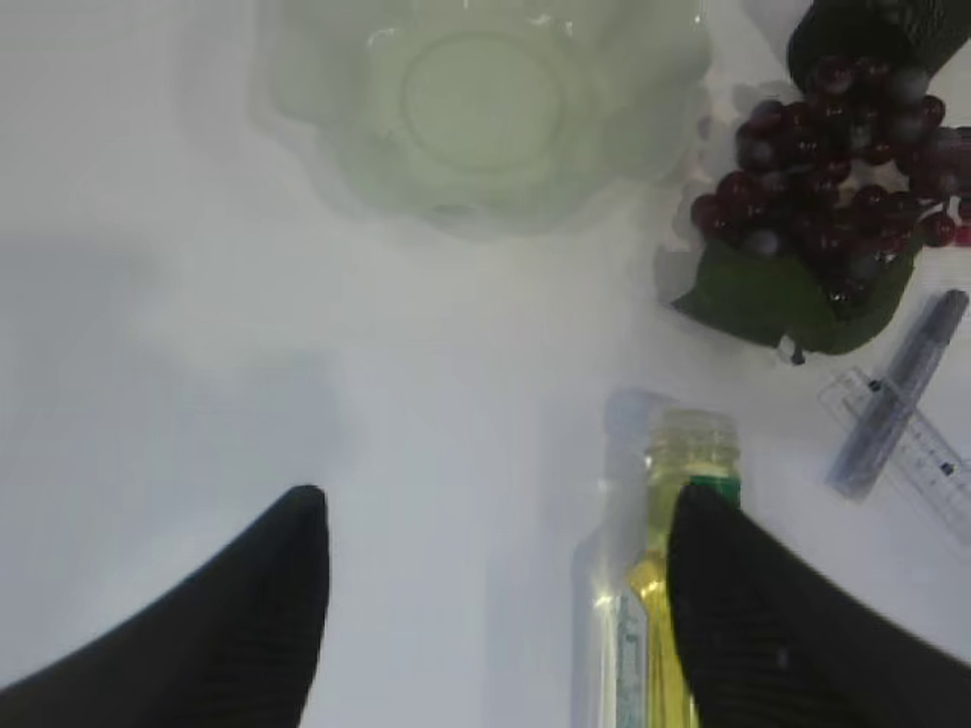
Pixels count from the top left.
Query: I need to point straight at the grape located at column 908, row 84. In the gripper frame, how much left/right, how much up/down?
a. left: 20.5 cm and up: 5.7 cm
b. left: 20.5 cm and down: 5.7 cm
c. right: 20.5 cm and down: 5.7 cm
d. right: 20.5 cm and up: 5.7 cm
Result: d.
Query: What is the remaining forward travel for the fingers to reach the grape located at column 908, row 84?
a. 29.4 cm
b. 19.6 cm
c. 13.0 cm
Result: a.
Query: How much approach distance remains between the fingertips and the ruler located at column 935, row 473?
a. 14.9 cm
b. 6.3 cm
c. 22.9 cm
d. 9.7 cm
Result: c.
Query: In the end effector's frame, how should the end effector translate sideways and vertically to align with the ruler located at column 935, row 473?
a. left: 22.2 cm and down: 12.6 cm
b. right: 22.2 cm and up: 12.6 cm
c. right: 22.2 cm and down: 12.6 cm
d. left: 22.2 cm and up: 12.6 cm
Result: c.
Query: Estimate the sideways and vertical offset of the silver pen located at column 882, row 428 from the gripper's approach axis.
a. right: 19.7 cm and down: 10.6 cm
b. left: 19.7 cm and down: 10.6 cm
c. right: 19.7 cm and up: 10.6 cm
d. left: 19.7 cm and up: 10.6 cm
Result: a.
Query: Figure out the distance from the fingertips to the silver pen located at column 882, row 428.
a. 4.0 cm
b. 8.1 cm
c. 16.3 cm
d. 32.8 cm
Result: d.
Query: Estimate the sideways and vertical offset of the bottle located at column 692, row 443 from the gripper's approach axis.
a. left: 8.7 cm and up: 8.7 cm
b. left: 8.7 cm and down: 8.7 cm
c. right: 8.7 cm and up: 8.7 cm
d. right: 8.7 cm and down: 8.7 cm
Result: d.
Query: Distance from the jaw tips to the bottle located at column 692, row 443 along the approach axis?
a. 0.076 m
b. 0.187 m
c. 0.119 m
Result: b.
